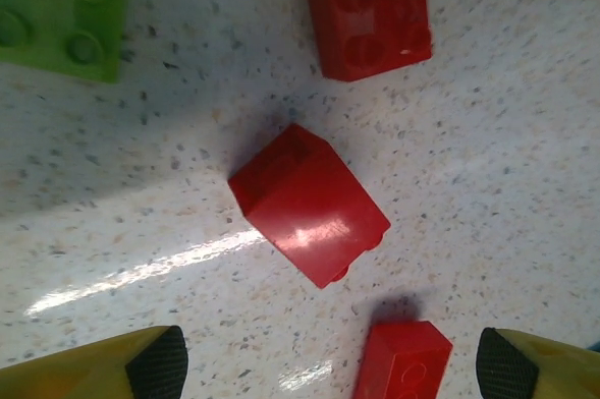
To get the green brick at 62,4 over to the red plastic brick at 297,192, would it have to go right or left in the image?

right

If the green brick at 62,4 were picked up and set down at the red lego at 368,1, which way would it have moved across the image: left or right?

right

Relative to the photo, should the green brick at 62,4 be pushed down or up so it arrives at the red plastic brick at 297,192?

down

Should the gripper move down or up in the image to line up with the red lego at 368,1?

up

